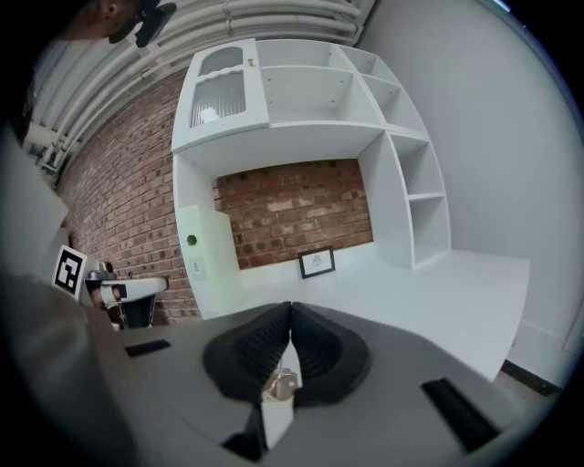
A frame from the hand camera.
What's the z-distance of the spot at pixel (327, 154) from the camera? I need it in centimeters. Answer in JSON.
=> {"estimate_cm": 55.0}
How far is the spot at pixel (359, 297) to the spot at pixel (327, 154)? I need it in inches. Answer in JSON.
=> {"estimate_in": 22.4}
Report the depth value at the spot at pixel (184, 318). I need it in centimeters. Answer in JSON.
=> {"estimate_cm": 60.7}
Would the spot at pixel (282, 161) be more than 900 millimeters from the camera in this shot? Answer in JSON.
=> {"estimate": false}
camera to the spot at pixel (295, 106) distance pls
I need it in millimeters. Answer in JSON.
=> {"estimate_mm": 551}
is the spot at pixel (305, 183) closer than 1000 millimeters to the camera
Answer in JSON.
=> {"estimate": true}
